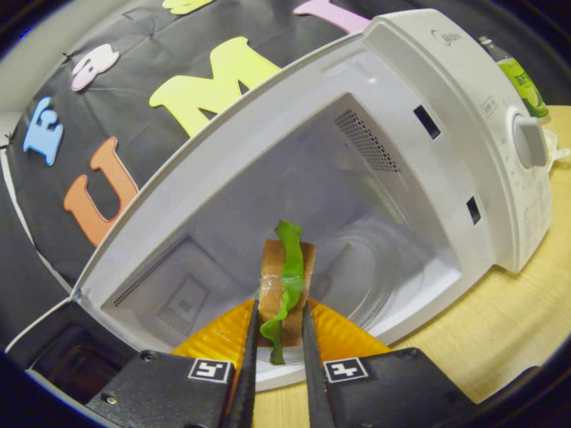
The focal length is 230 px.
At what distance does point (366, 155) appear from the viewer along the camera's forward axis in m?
0.166

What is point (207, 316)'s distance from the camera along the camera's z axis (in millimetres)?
273

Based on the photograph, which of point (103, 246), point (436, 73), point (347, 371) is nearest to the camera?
point (347, 371)

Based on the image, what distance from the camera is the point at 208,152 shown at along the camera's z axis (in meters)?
0.107

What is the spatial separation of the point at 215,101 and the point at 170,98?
5.40 inches

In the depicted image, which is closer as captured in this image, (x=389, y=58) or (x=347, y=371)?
(x=347, y=371)

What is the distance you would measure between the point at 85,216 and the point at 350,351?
73.0 cm

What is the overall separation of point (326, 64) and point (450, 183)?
0.369 feet

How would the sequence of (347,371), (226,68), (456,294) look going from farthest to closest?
(226,68) > (456,294) > (347,371)

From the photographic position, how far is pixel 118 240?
118 millimetres

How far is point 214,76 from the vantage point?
462mm

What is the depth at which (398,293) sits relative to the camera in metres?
0.183

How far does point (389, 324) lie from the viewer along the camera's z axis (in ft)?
0.514

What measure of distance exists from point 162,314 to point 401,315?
248mm

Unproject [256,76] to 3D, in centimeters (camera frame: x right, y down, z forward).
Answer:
(-6.8, -39.2, 46.3)

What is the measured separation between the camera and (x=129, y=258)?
0.401 ft

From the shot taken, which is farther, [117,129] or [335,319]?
[117,129]

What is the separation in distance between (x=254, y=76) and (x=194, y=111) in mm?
182

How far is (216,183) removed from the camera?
0.366 ft

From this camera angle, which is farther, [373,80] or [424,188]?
[424,188]

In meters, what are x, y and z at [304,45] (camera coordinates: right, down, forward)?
(0.058, -0.511, 0.440)

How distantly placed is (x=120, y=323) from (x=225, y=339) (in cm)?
13.3

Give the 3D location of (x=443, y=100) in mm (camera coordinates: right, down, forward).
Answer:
(95, -76, 93)
